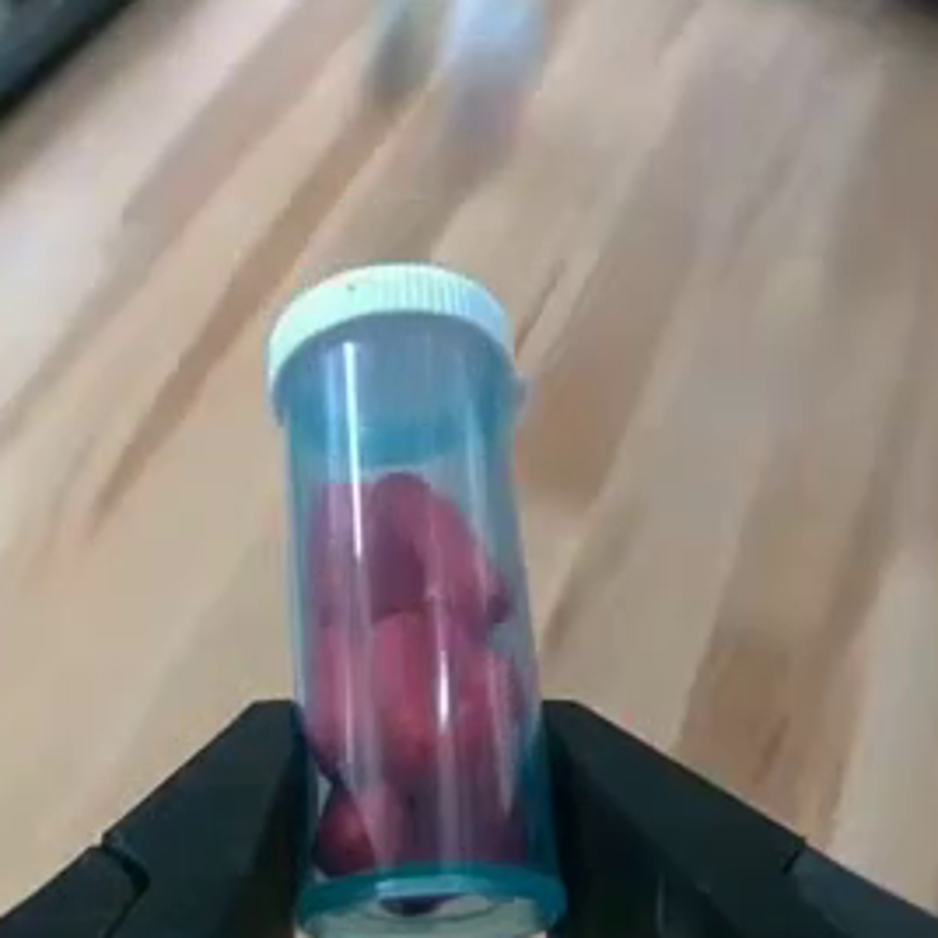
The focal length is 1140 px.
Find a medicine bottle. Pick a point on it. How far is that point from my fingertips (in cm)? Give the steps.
Where the fingertips would meet: at (431, 760), depth ~ 11.0 cm
Medicine bottle: at (411, 607), depth ~ 9.9 cm
Ahead = object depth - fingertip depth = 9.9 - 11.0 = -1.1 cm
Right of the fingertips ~ -0.3 cm
Down from the fingertips ~ -1.5 cm
Total distance = sqrt(ahead**2 + right**2 + down**2) = sqrt((-1.1)**2 + (-0.3)**2 + (-1.5)**2) = 1.9 cm
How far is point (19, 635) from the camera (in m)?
0.331
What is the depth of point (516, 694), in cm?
9.8
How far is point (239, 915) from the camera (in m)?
0.067
